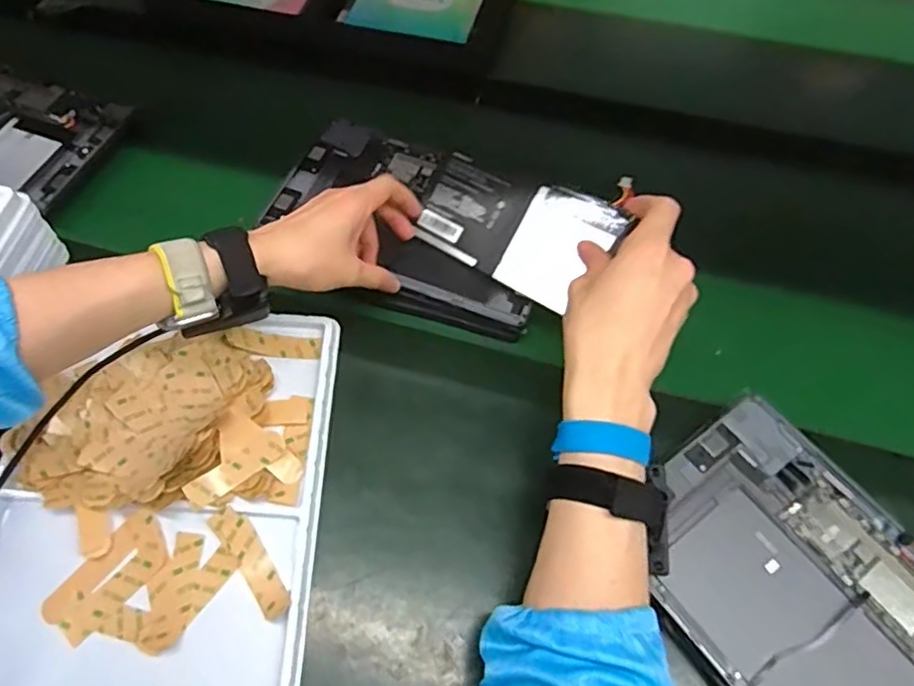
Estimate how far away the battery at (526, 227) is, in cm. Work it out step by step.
Edges: (438, 162), (614, 249)
True size ≈ 16.5 cm
Apparent size = √((614 − 438)² + (249 − 162)²) = 196 px
Focal length ≈ 630 px
Depth = focal length × true size / apparent size = 630 × 16.5 / 196 = 53.0 cm
